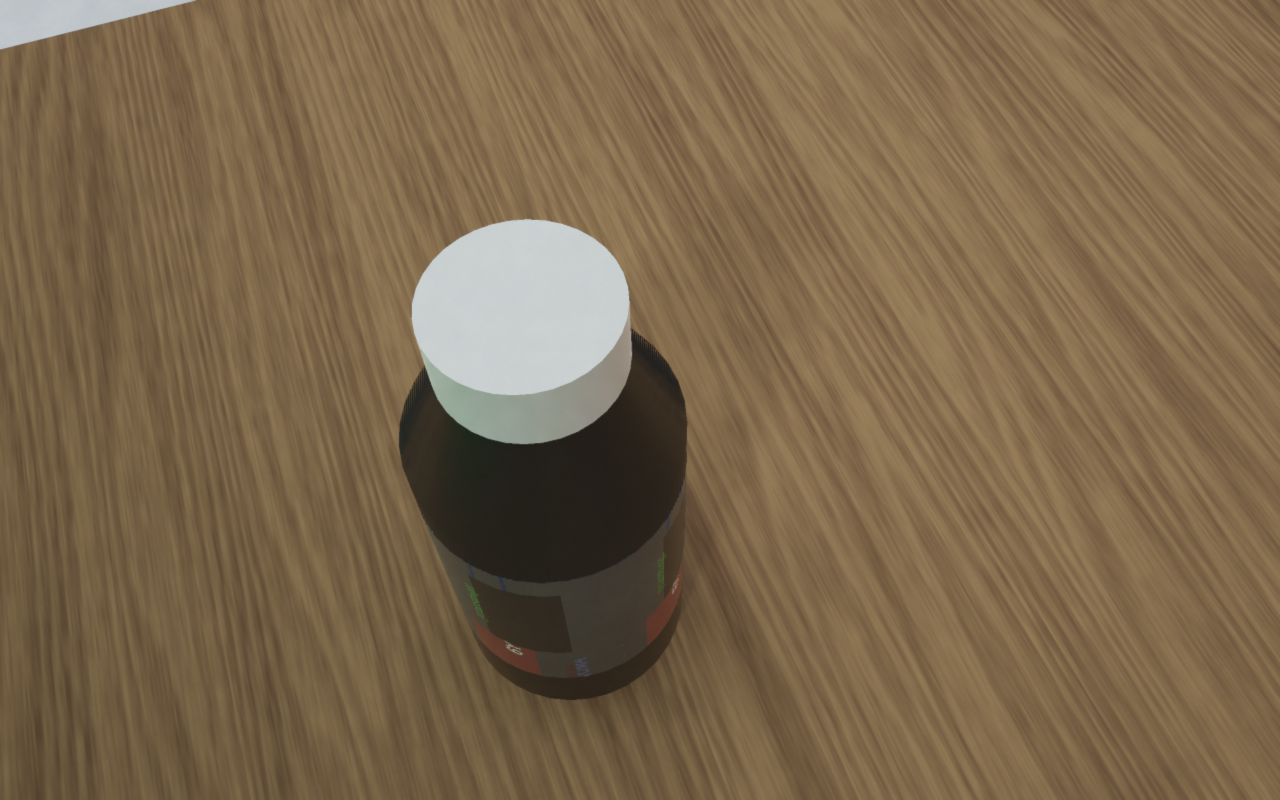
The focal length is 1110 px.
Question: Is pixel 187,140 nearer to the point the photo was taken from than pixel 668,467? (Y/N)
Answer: N

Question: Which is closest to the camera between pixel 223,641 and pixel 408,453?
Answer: pixel 408,453

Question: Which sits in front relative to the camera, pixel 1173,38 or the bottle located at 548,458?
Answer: the bottle located at 548,458

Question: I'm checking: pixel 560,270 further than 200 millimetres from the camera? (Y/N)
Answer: N

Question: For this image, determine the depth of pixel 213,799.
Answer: 223 millimetres

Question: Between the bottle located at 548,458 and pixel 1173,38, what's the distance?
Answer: 271 millimetres

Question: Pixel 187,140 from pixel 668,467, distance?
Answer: 215 millimetres

